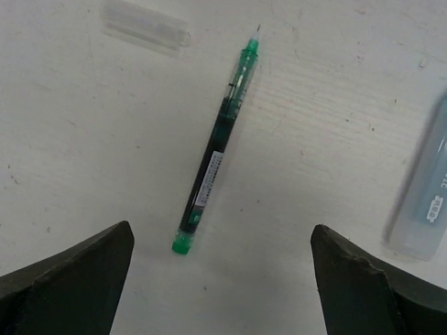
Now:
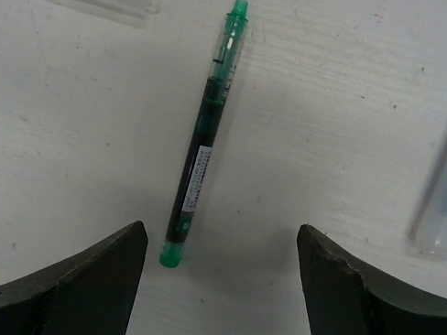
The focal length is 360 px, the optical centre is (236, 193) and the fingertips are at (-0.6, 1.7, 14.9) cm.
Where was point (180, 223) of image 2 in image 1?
[192, 216]
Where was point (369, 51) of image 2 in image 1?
[353, 85]
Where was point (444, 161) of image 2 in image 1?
[414, 176]
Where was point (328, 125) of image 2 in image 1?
[319, 142]
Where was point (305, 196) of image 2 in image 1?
[298, 199]
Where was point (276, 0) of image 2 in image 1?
[280, 42]
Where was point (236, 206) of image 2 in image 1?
[240, 205]
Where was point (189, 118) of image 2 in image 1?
[206, 129]
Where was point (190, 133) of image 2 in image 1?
[206, 140]
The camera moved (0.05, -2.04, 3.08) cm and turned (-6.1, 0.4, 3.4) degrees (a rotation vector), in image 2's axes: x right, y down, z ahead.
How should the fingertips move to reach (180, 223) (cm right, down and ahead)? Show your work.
In image 1: (192, 216)
Lens distortion: small
With the camera's turn undone = (192, 216) rotated by (6.1, -0.4, -3.4) degrees = (190, 180)
Disparity in y = 180 - 223 = -43 px
Pixels from centre = 180 - 193 = -13 px
Depth = (focal length · move down - pixels from centre · move ahead) / disparity = (360 · (-2.04) - (-13) · 3.08) / (-43) = (-734.4 - (-40.04)) / (-43) = -694.36 / (-43) = 16.1 cm
Right of the camera = (x - centre x) · depth / focal length = (180 - 236) · 16.1 / 360 = -2.5 cm
Down from the camera = (y - centre y) · depth / focal length = (223 - 193) · 16.1 / 360 = 1.3 cm
Offset = (right, down, depth) - fingertips = (-2.5, 1.3, 16.1) - (-0.6, 1.7, 14.9) = (-1.9, -0.4, 1.2) cm
Is that point where the fingertips would close? maybe
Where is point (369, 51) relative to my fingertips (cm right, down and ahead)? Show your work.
In image 1: (353, 85)
Lens distortion: small
With the camera's turn undone = (353, 85) rotated by (6.1, -0.4, -3.4) degrees = (347, 35)
Disparity in x = 347 - 369 = -22 px
Pixels from centre = 347 - 236 = 111 px
Depth = (focal length · move right - pixels from centre · move ahead) / disparity = (360 · 0.05 - 111 · 3.08) / (-22) = (18 - 341.88) / (-22) = -323.88 / (-22) = 14.7 cm
Right of the camera = (x - centre x) · depth / focal length = (369 - 236) · 14.7 / 360 = 5.4 cm
Down from the camera = (y - centre y) · depth / focal length = (51 - 193) · 14.7 / 360 = -5.8 cm
Offset = (right, down, depth) - fingertips = (5.4, -5.8, 14.7) - (-0.6, 1.7, 14.9) = (6.0, -7.5, -0.2) cm
Is that point where the fingertips would close? no
